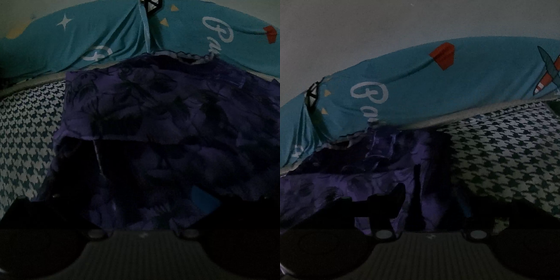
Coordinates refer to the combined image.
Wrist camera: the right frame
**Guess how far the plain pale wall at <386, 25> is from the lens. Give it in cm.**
approx. 32.5 cm

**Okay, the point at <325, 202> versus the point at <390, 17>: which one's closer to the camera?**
the point at <325, 202>

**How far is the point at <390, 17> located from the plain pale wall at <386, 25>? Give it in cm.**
approx. 2.5 cm

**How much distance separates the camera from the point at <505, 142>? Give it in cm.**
approx. 24.6 cm

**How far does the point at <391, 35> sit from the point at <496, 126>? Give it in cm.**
approx. 32.8 cm

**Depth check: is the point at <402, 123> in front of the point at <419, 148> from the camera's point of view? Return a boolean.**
false

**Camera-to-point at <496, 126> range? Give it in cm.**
approx. 27.8 cm

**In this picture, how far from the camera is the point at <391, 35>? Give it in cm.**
approx. 34.0 cm

